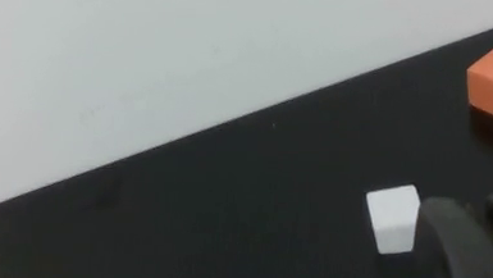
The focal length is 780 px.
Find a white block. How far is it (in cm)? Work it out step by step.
Position in the image: (393, 208)
Edges: (391, 188), (402, 251)
Span in pixels = √((402 − 391)² + (251 − 188)²) = 64 px
Real span ≈ 4.2 cm
Distance = focal length × real span ÷ span in pixels = 780 × 4.2 ÷ 64 = 51.2 cm
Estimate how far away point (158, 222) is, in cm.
61.4
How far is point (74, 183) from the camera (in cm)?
67.9
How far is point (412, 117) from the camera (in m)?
0.639
